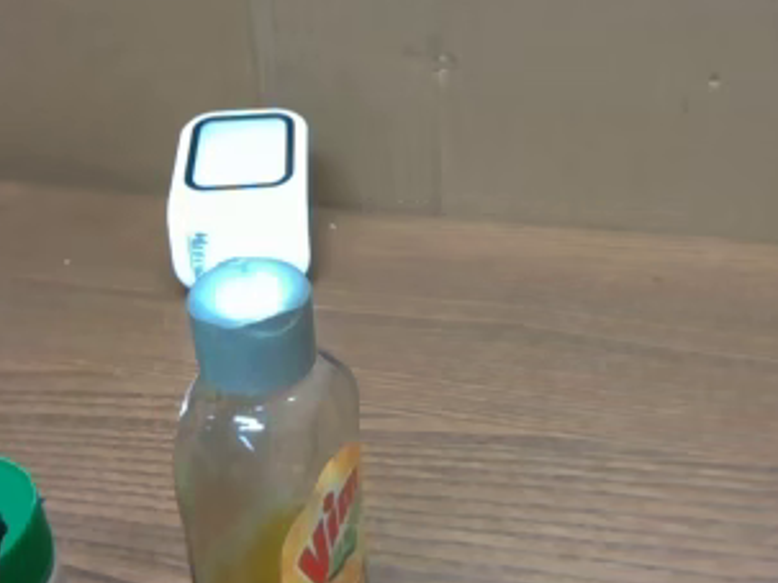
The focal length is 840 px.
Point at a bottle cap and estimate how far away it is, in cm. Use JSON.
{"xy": [250, 294], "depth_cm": 20.7}
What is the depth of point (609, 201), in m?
0.62
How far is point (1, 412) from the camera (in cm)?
43.6
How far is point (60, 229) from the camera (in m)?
0.66
